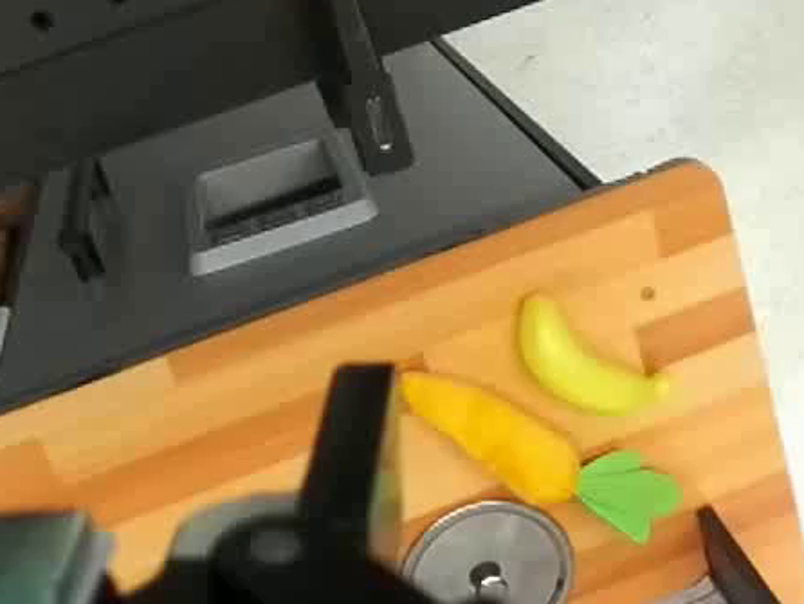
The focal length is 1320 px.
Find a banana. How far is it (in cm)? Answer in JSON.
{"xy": [599, 386], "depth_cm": 68.1}
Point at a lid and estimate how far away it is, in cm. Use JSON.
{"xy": [494, 549], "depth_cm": 70.4}
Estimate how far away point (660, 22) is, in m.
1.233
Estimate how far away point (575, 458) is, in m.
0.677
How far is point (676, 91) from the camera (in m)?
1.263
